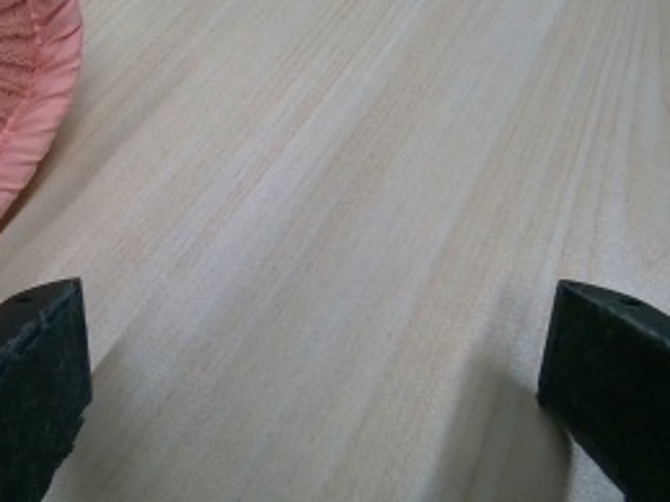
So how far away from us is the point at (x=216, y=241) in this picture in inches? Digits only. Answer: 5
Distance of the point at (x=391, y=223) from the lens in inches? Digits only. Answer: 5
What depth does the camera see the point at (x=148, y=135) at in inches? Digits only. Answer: 5
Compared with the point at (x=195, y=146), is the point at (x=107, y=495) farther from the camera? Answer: No.
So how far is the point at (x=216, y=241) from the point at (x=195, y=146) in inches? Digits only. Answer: 1
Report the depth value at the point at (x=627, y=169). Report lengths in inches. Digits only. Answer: 5
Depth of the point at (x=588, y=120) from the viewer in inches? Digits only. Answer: 6
